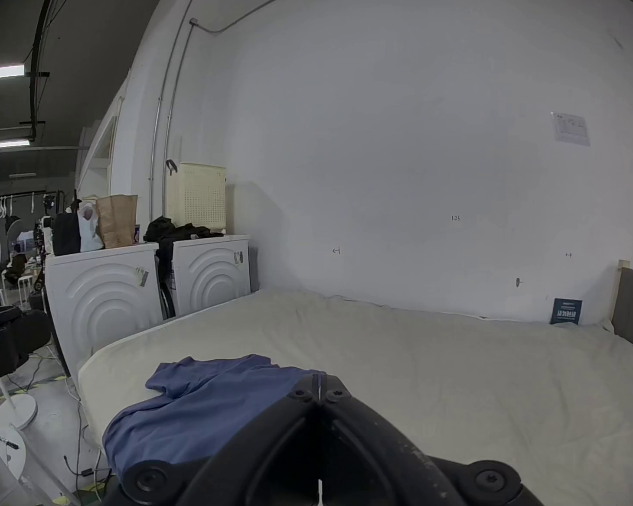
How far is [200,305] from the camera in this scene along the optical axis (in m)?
1.279

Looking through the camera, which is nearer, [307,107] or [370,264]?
[370,264]

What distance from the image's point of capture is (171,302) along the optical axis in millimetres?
1174

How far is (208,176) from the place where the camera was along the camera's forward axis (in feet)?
5.105

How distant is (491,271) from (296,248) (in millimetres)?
1125

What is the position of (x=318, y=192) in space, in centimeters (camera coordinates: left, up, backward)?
(-1.3, 36.0, -144.0)

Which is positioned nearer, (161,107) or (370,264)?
(370,264)

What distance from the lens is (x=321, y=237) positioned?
1.454 metres

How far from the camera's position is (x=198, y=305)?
4.148 ft

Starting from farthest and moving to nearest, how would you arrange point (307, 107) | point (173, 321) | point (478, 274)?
1. point (307, 107)
2. point (478, 274)
3. point (173, 321)

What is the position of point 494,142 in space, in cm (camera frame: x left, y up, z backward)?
(-84.5, 54.9, -90.5)

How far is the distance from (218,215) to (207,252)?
448mm

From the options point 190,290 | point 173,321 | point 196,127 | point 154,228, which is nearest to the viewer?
point 173,321

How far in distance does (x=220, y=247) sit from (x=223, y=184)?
21.62 inches

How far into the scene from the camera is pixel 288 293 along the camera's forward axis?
1370 millimetres

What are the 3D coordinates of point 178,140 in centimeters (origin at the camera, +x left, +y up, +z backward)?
(126.8, 105.1, -190.3)

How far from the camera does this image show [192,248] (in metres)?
1.222

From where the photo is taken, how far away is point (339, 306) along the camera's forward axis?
3.828 ft

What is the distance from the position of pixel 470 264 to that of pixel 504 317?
322 mm

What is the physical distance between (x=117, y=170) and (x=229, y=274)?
59.60 inches

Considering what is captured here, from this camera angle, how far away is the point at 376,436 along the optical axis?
5.8cm

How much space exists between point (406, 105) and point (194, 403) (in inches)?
59.46

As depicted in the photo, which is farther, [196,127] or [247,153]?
[196,127]
